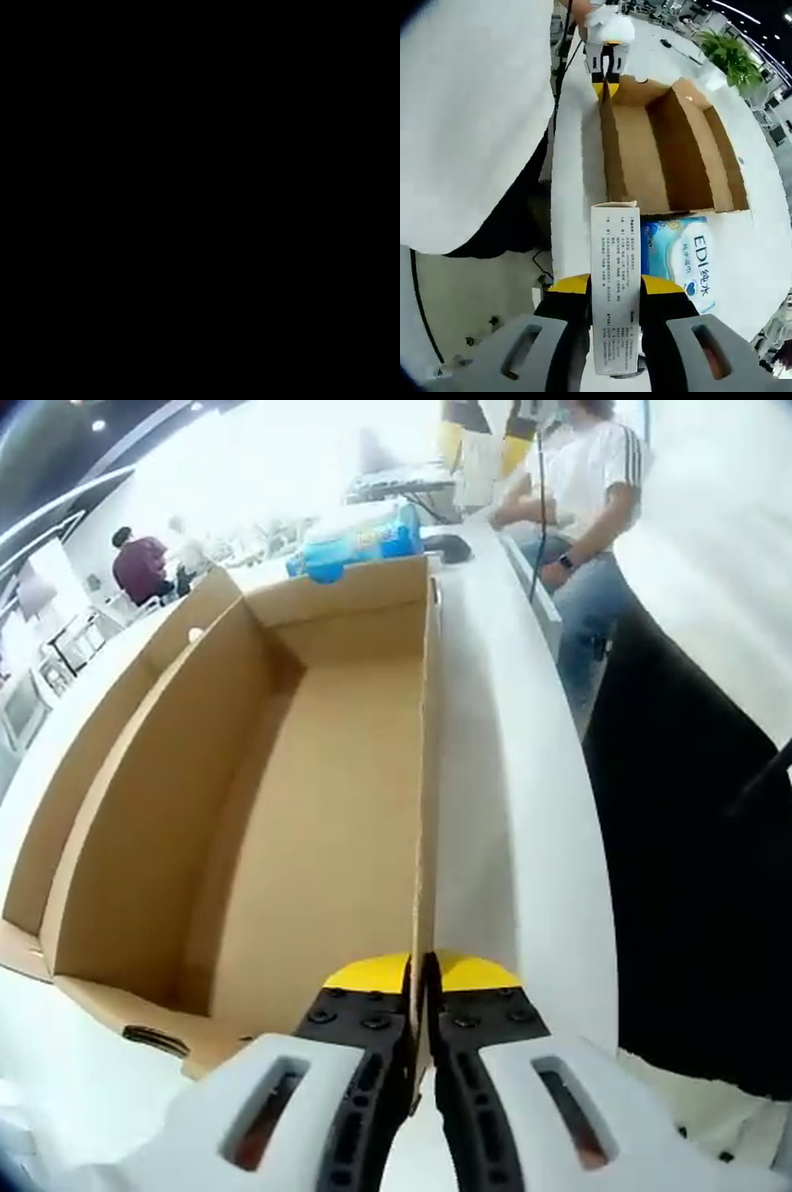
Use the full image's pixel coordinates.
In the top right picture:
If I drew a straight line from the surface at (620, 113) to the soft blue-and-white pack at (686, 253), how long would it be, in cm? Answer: ~32.4 cm
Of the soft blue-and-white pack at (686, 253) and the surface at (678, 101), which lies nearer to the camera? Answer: the soft blue-and-white pack at (686, 253)
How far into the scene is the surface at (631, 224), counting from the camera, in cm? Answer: ~9.2 cm
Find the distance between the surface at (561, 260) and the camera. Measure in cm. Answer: ~24.9 cm
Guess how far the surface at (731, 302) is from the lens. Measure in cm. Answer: ~28.3 cm
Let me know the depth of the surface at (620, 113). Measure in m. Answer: ~0.360 m
